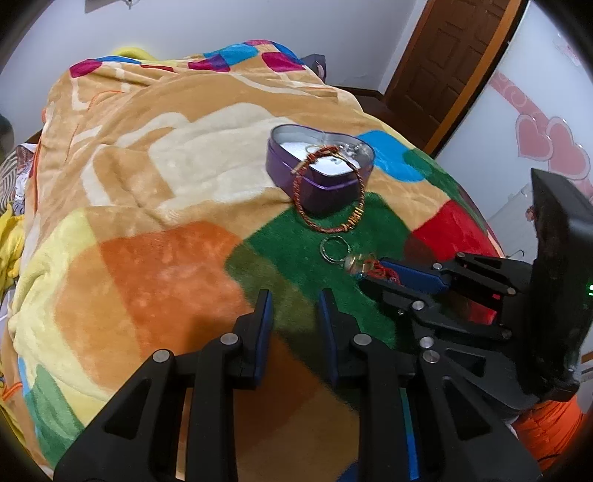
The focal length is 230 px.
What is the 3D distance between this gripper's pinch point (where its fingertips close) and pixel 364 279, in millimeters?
50

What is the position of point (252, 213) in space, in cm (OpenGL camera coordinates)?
(-3.4, 2.0, -17.2)

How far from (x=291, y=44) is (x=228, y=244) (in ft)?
5.223

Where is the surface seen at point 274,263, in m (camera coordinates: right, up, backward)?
(-0.015, -0.016, -0.152)

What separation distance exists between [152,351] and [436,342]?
13.5 centimetres

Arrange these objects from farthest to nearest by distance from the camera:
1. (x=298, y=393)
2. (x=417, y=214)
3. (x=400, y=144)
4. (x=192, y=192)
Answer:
(x=400, y=144)
(x=417, y=214)
(x=192, y=192)
(x=298, y=393)

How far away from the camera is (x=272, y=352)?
0.109 metres

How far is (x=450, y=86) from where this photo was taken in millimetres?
1146

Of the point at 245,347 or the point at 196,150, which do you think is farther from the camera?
the point at 196,150

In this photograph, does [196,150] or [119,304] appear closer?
[119,304]

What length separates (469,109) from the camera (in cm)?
73.1

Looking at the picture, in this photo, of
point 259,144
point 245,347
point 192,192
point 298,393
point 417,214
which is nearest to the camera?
point 245,347

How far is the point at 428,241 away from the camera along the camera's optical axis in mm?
184

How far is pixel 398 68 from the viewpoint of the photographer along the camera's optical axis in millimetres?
1458

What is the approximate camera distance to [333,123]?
0.886ft

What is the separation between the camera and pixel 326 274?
0.508 ft

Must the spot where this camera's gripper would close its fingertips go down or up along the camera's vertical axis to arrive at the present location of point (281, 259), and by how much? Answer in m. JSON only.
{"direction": "up", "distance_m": 0.021}

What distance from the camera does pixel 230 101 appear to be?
24.3cm

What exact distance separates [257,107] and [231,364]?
0.929ft

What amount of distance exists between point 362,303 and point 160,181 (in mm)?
193

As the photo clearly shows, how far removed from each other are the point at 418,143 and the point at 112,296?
195.0 cm

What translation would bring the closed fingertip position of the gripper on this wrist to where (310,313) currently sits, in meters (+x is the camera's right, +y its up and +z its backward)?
(0.009, -0.011, -0.004)

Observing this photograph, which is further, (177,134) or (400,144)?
(400,144)

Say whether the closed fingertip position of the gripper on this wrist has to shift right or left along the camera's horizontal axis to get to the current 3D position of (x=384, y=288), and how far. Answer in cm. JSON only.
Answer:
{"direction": "right", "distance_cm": 5.7}

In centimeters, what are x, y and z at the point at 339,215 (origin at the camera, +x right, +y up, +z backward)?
(3.5, 1.9, -18.5)

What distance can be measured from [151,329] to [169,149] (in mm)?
184

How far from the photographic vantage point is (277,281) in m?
0.143
